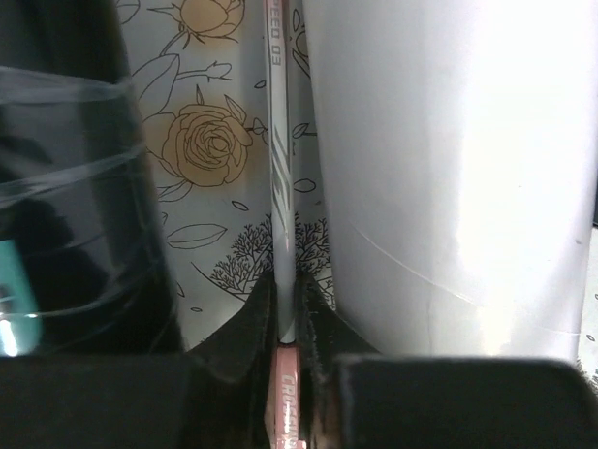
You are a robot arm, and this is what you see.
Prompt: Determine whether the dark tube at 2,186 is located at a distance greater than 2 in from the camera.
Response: Yes.

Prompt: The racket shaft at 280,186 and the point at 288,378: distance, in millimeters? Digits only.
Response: 55

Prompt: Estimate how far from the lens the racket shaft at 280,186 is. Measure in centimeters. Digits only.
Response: 12.5

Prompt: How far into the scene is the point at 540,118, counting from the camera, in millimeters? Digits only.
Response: 80

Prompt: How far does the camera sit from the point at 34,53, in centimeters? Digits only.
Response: 6.6

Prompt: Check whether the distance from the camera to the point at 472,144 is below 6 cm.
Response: No.

